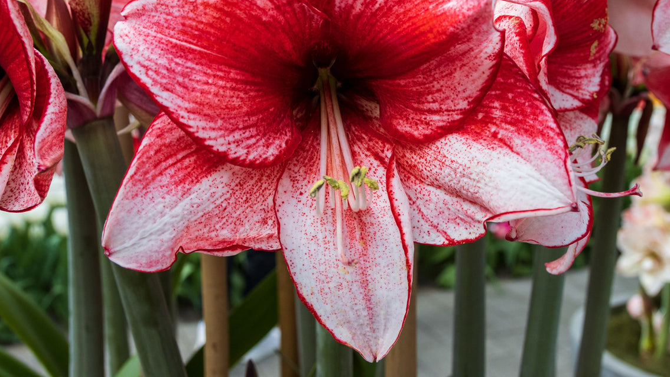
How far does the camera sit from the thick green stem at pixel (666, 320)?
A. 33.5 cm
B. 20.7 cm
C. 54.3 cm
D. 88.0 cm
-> D
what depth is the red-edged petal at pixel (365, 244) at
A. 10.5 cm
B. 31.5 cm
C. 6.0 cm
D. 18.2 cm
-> B
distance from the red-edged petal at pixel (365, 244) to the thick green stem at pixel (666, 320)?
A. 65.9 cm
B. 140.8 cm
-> A
